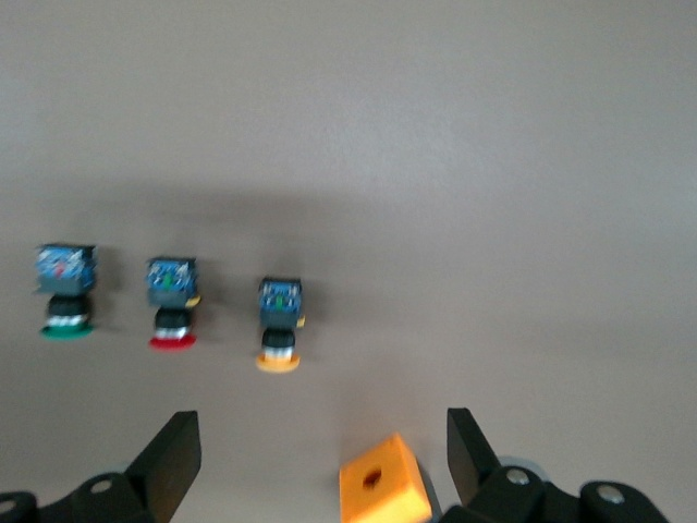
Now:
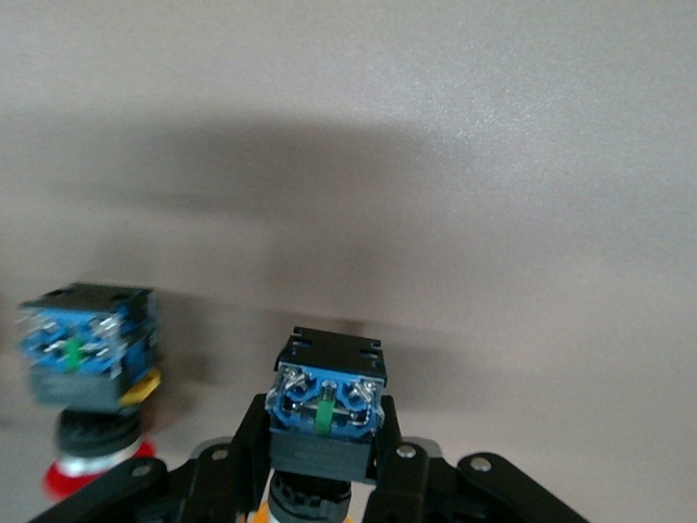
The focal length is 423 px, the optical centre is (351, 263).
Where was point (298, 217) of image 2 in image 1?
[263, 223]
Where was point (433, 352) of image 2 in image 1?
[326, 283]
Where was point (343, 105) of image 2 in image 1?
[280, 176]
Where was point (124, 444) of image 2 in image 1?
[184, 324]
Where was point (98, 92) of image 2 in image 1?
[177, 172]
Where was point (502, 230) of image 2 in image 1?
[350, 226]
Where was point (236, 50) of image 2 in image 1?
[236, 156]
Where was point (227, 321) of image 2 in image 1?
[230, 272]
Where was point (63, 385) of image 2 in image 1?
[162, 296]
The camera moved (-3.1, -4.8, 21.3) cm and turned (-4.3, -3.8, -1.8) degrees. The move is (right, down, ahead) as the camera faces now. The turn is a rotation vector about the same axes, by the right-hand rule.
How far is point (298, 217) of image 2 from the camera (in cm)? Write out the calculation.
Match in image 1: (263, 223)
Lens distortion: small
With the camera's turn undone = (263, 223) rotated by (4.3, 3.8, 1.8) degrees = (293, 189)
Disparity in y = 189 - 217 = -28 px
Pixels from centre = 189 - 263 = -74 px
Depth = (focal length * move down - pixels from centre * move ahead) / disparity = (423 * (-4.8) - (-74) * 21.3) / (-28) = (-2030.4 - (-1576.2)) / (-28) = -454.2 / (-28) = 16.2 cm
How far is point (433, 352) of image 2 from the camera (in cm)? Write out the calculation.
Match in image 1: (326, 283)
Lens distortion: small
With the camera's turn undone = (326, 283) rotated by (4.3, 3.8, 1.8) degrees = (354, 251)
Disparity in y = 251 - 352 = -101 px
Pixels from centre = 251 - 263 = -12 px
Depth = (focal length * move down - pixels from centre * move ahead) / disparity = (423 * (-4.8) - (-12) * 21.3) / (-101) = (-2030.4 - (-255.6)) / (-101) = -1774.8 / (-101) = 17.6 cm
